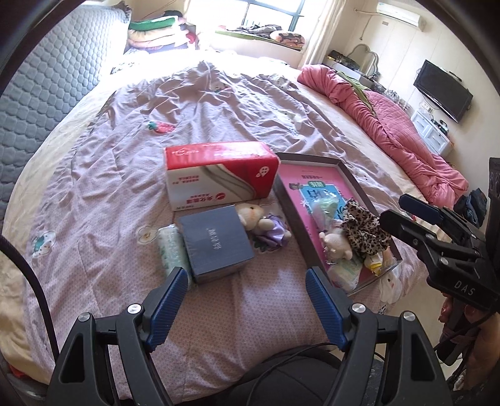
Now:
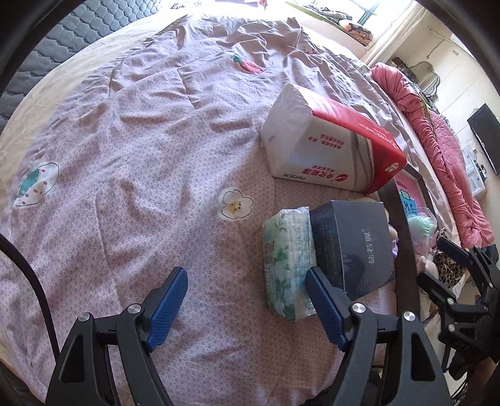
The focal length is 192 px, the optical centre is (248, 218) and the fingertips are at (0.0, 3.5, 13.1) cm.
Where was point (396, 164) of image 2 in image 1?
[265, 168]
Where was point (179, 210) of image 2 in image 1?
[117, 244]
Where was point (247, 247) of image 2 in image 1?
[154, 256]
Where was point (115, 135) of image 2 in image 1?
[81, 209]
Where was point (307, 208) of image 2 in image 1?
[173, 224]
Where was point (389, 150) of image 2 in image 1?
[247, 161]
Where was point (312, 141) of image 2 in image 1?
[176, 184]
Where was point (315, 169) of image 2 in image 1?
[193, 198]
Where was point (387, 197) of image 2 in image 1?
[281, 194]
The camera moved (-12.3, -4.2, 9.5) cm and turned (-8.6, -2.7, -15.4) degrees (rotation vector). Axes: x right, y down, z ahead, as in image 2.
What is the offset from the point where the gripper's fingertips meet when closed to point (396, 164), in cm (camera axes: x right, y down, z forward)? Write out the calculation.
Match in image 1: (265, 168)
Lens distortion: too large to triangulate
Depth by eye ≈ 18.4 cm
Right of the camera ≈ 18.9 cm
Down from the camera ≈ -6.9 cm
From the fingertips = (right, down, depth) − fingertips = (18.9, -6.9, 18.4) − (0.0, 3.5, 13.1) = (18.9, -10.4, 5.3) cm
Would closing now pinch that exact spot? no
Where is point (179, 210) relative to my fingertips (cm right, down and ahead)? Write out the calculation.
Match in image 1: (117, 244)
Lens distortion: too large to triangulate
Depth by eye ≈ 14.1 cm
Right of the camera ≈ -5.3 cm
Down from the camera ≈ -0.6 cm
From the fingertips = (right, down, depth) − fingertips = (-5.3, -0.6, 14.1) − (0.0, 3.5, 13.1) = (-5.3, -4.1, 1.0) cm
Would closing now pinch that exact spot? no
